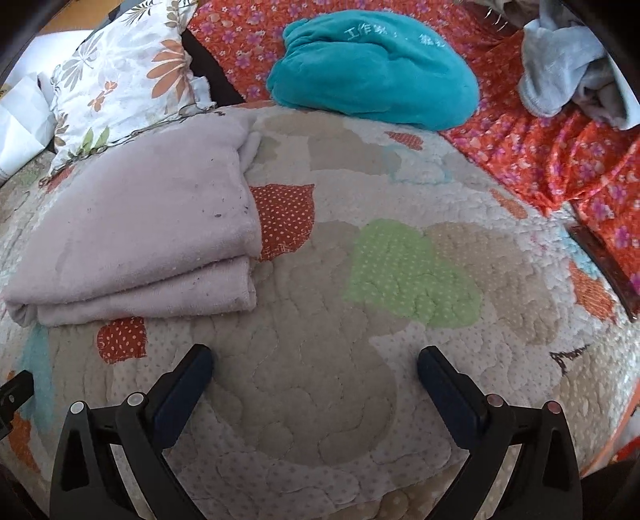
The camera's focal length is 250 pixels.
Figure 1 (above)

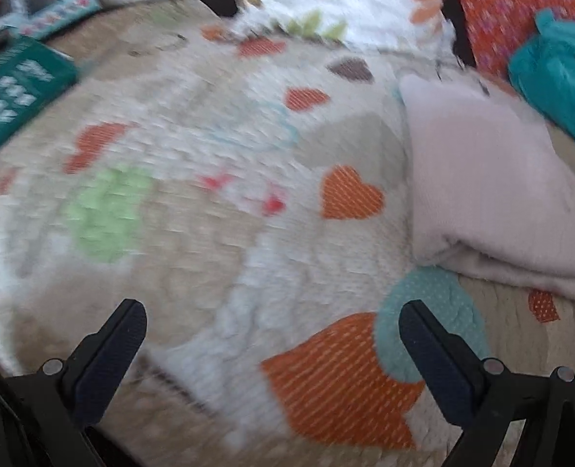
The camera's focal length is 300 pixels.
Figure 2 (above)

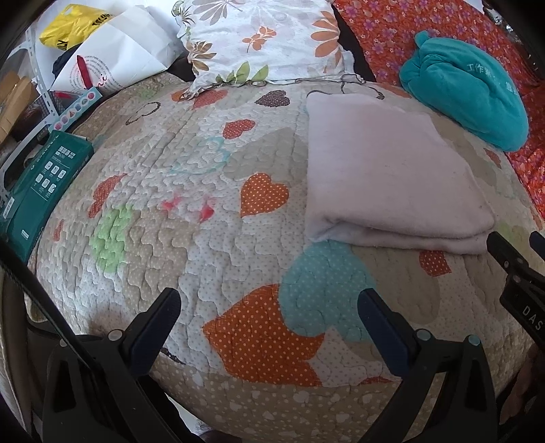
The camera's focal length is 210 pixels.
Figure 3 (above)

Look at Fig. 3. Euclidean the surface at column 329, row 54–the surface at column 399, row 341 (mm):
535
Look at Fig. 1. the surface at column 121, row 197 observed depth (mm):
123
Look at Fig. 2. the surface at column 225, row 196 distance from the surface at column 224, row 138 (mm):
84
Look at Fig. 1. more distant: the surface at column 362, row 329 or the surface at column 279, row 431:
surface at column 362, row 329
